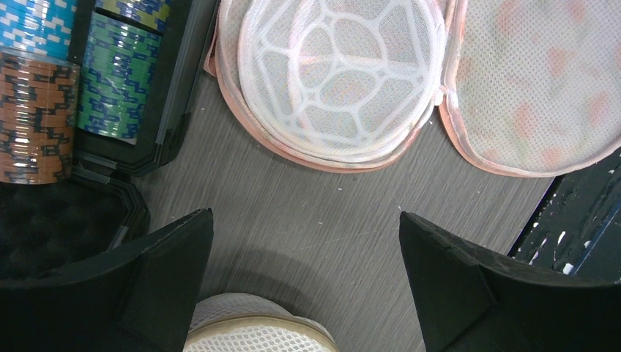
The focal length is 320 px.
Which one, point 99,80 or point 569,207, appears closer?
point 99,80

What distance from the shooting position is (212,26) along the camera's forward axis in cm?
22.6

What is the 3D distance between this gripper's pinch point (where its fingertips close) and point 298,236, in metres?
0.137

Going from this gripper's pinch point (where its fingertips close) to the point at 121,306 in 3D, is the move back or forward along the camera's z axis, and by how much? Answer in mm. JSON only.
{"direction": "back", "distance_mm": 72}

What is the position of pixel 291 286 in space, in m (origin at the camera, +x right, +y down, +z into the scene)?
(-0.018, 0.100, 0.292)

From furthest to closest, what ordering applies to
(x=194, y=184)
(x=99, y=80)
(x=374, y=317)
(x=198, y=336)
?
1. (x=374, y=317)
2. (x=194, y=184)
3. (x=198, y=336)
4. (x=99, y=80)

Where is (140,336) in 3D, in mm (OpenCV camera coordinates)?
(-46, 43, 86)

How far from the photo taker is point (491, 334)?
0.074m

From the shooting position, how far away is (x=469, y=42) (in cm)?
25.1

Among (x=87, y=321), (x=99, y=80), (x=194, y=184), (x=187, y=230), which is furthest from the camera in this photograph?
(x=194, y=184)

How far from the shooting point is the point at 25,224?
0.669ft

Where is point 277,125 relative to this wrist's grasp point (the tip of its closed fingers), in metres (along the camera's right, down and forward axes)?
(-0.022, -0.058, 0.092)

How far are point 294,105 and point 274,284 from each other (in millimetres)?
161

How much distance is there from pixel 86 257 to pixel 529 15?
372 mm

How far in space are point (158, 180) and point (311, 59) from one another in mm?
161

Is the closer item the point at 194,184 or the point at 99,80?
the point at 99,80

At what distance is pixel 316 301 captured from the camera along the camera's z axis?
29.6 cm

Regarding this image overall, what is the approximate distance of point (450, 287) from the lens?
0.312 feet

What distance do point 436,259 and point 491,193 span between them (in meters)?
0.215

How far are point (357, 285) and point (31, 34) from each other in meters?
0.296

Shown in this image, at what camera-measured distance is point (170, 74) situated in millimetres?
200

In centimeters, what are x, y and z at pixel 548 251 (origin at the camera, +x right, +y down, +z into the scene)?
(22.5, 6.9, 29.5)

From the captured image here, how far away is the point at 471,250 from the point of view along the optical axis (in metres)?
0.094

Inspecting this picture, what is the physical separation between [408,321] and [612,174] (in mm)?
228

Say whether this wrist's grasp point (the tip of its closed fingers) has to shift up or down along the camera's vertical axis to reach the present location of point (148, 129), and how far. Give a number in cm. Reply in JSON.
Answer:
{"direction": "up", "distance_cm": 5.0}

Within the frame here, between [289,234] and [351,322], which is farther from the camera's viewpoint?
[351,322]

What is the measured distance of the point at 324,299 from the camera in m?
0.296
